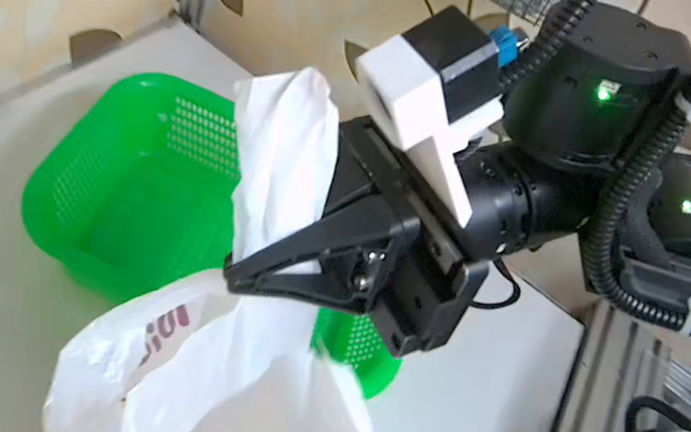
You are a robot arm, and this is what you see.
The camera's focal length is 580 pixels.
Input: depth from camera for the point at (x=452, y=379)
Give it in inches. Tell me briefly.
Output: From the lens, the point at (x=452, y=379) is about 26.5 inches away.
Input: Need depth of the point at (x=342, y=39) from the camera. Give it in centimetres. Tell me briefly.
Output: Relative to the camera, the point at (x=342, y=39) sits at a depth of 83.3 centimetres.
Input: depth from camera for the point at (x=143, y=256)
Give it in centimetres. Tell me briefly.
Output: Relative to the camera, the point at (x=143, y=256) sits at a depth of 60.1 centimetres.
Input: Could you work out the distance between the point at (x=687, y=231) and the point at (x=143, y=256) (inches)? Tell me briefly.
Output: A string stretched from the point at (x=687, y=231) to the point at (x=143, y=256) would measure 18.7 inches.
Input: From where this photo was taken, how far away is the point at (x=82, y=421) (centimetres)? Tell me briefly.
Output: From the lens, the point at (x=82, y=421) is about 27.3 centimetres away.
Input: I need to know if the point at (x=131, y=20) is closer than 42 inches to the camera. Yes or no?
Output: yes
